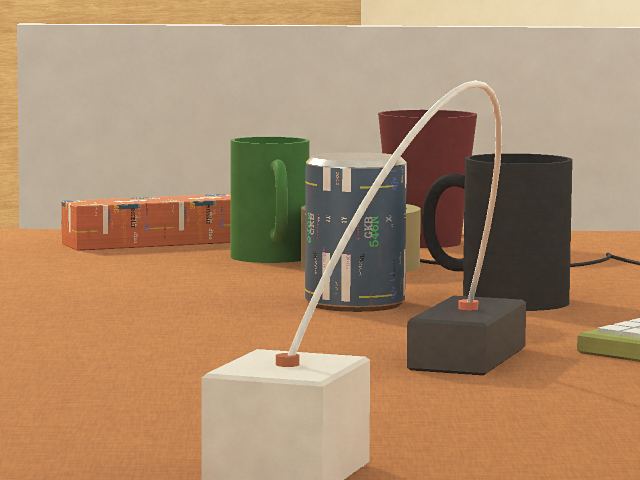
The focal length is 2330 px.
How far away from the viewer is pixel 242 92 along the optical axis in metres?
2.42

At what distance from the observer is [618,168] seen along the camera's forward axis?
2.44m

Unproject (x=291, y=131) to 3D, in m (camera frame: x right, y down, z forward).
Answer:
(-0.030, -0.113, 2.431)

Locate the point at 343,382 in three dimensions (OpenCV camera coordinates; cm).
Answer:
(1.2, 7.1, 116.7)

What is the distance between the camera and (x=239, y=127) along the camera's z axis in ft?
7.97

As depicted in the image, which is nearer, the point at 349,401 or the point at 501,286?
the point at 349,401

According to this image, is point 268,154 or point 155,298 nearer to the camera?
point 155,298

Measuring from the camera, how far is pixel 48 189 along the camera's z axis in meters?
2.44

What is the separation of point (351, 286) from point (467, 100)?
0.77m

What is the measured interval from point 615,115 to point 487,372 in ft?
3.33

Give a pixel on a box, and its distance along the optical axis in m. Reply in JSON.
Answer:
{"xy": [146, 221], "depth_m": 2.024}

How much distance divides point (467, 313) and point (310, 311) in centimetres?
32.6

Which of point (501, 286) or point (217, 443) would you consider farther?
point (501, 286)

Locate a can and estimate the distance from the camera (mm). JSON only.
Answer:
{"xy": [372, 241], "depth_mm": 1687}

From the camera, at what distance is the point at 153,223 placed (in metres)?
2.03

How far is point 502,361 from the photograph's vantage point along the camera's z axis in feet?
4.90

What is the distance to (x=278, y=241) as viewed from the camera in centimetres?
191.8

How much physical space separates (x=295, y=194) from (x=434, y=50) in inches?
20.78

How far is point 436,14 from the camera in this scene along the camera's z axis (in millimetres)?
5948
